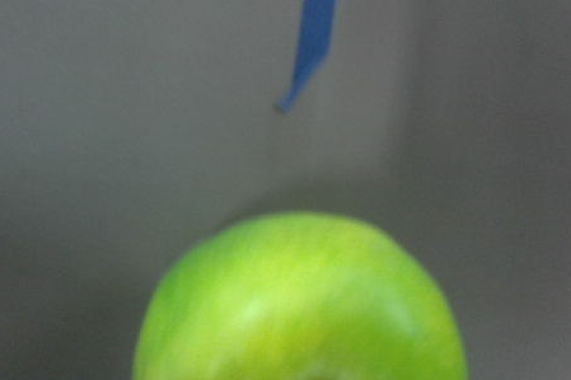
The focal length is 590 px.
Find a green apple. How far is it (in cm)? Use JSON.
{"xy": [300, 364], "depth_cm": 13.1}
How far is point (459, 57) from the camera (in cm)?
18.1
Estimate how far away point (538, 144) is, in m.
0.188
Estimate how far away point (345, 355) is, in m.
0.133
